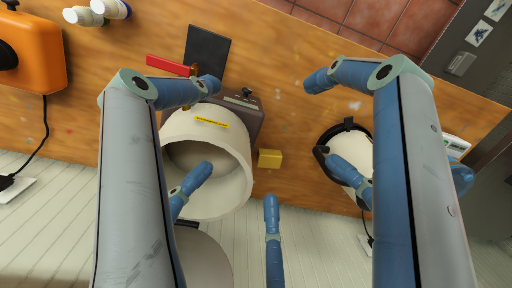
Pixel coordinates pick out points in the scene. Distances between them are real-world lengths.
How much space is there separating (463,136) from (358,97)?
16.78 inches

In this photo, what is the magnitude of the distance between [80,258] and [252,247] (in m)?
0.402

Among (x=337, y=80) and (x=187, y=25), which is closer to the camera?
(x=337, y=80)

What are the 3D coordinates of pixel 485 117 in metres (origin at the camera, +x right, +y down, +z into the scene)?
(0.731, -0.084, 0.637)

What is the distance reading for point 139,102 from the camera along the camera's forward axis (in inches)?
2.43

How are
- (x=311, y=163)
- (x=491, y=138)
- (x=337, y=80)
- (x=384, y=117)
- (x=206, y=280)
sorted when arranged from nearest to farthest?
(x=384, y=117)
(x=337, y=80)
(x=206, y=280)
(x=311, y=163)
(x=491, y=138)

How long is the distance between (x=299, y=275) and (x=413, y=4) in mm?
1604

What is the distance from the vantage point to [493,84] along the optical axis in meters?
1.225

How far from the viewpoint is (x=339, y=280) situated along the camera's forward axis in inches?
23.05

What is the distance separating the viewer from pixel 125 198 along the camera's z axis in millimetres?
43

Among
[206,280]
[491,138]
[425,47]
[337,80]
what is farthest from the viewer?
[425,47]

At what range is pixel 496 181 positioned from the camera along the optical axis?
79.3 centimetres

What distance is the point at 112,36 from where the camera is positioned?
0.457 metres

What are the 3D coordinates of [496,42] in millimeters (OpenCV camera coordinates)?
(1314, -554, 1092)

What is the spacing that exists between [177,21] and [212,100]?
20.7cm

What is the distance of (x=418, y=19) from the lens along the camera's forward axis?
4.101 feet

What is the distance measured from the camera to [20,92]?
0.505 metres

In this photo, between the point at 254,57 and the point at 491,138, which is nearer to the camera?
the point at 254,57

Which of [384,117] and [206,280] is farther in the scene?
[206,280]

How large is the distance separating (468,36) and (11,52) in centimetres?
177.5

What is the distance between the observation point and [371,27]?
1.255m

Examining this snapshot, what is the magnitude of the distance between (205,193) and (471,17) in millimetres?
1540

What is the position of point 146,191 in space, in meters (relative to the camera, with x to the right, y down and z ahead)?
(-0.025, 0.011, 0.045)
